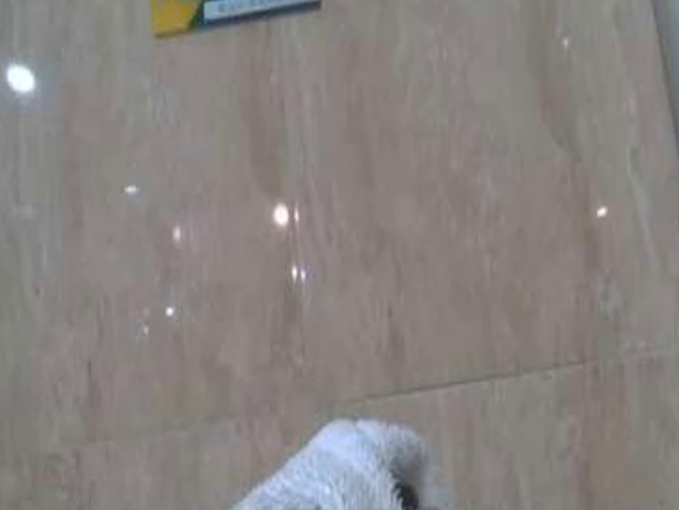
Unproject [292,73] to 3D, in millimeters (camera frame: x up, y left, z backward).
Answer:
(91, 31, -410)

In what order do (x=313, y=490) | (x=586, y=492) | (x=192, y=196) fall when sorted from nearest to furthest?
(x=313, y=490) → (x=586, y=492) → (x=192, y=196)

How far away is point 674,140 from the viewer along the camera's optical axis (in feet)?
1.282

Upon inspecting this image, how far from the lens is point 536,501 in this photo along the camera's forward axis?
35.5 cm

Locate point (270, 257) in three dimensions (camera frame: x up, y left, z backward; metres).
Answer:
(-0.001, 0.044, -0.388)

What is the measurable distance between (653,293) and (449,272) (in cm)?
12.6

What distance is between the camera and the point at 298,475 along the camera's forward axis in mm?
174

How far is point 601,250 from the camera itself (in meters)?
0.380

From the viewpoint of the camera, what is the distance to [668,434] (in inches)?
14.10

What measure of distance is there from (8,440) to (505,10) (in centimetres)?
38.4

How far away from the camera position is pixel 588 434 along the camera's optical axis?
360 millimetres

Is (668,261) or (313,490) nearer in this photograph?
(313,490)

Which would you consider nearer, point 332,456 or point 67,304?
point 332,456

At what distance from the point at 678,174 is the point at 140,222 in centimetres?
34.6

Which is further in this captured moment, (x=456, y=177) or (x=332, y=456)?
(x=456, y=177)

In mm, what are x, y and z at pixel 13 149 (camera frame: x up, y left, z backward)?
(53, 220, -409)

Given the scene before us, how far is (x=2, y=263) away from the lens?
396 mm

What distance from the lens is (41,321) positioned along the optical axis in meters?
0.388

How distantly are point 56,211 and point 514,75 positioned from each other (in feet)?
1.015

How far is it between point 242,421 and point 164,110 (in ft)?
0.540

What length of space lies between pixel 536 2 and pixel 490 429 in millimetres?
214

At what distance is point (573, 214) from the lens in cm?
38.4

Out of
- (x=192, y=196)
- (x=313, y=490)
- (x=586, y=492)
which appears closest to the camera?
(x=313, y=490)
